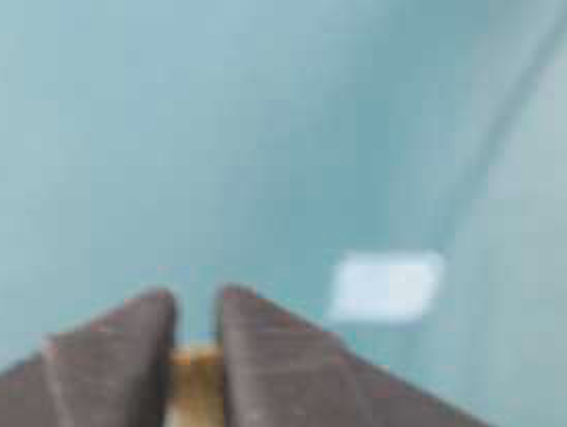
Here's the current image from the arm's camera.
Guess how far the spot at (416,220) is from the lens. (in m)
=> About 0.382 metres.
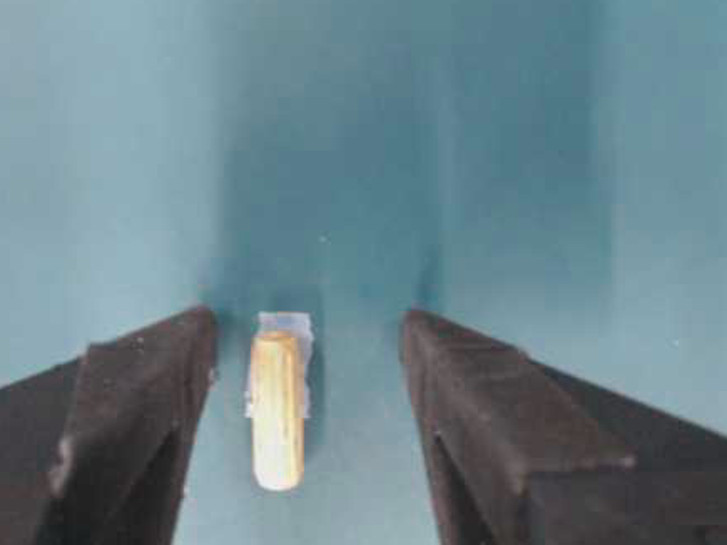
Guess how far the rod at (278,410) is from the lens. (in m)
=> About 0.175 metres.
